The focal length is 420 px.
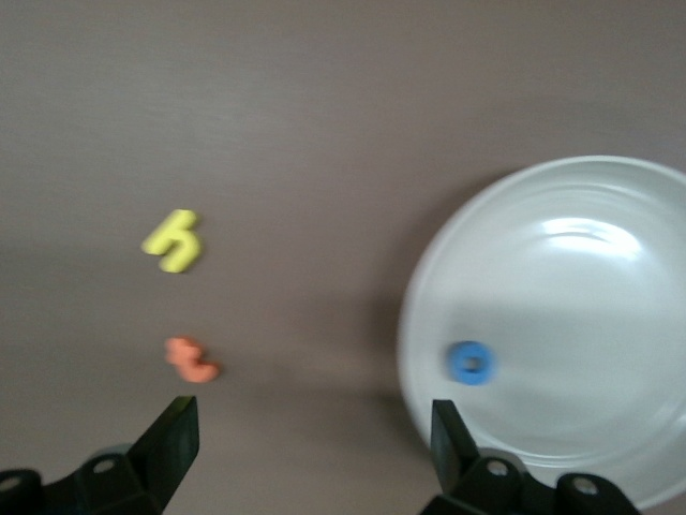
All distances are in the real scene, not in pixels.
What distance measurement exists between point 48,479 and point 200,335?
0.139 meters

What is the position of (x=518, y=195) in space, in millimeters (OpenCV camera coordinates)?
(93, -34, 223)

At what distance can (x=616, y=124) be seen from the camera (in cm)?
23.3

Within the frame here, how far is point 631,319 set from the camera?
0.238 meters

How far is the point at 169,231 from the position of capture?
0.237 m

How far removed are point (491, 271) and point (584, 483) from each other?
0.150 metres

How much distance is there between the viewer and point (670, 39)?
0.228 meters

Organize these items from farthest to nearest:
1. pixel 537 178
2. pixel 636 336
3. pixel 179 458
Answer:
1. pixel 636 336
2. pixel 537 178
3. pixel 179 458

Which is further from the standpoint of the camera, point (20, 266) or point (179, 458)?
point (20, 266)

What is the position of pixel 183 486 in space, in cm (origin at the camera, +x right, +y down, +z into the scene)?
(-10.3, 14.4, 26.0)

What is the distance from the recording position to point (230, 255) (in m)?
0.245

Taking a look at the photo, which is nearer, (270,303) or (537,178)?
(537,178)

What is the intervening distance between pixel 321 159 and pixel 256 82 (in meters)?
0.057

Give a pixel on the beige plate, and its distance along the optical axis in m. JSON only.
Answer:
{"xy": [599, 215], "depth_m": 0.230}

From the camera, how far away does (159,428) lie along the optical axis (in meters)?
0.126

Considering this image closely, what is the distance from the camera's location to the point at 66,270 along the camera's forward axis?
248 mm

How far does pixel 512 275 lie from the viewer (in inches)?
9.33

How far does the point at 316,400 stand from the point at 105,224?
16.5cm
